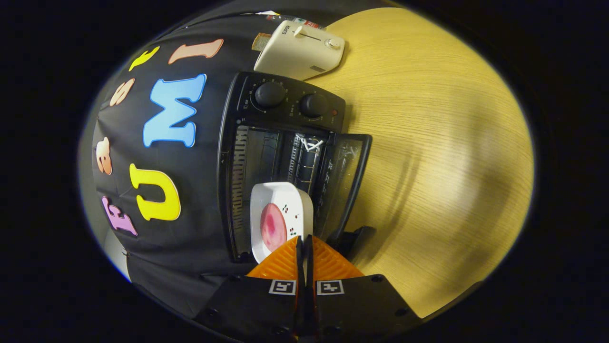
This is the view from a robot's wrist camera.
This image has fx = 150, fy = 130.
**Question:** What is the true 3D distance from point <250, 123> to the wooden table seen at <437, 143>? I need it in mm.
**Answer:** That's roughly 220 mm.

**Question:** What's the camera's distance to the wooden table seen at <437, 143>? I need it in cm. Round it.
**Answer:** 12 cm from the camera.

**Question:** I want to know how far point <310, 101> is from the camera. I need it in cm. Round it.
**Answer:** 18 cm, roughly.

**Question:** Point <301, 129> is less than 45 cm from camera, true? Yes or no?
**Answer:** yes

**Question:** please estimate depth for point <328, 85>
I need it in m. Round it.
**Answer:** 0.27 m.

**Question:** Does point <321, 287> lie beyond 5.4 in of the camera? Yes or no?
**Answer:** no

